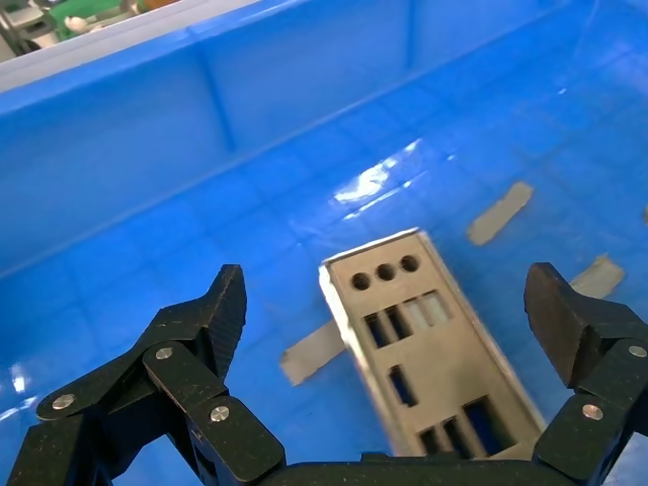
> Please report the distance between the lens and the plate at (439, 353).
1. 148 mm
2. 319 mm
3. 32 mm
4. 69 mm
1
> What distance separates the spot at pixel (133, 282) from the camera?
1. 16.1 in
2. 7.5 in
2
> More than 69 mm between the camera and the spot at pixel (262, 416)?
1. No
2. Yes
2
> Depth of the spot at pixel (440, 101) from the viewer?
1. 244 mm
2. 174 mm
1
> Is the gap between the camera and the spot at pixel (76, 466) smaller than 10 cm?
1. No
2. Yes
2
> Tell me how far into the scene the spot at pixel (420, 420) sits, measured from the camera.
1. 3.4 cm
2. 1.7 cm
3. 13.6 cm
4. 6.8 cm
3
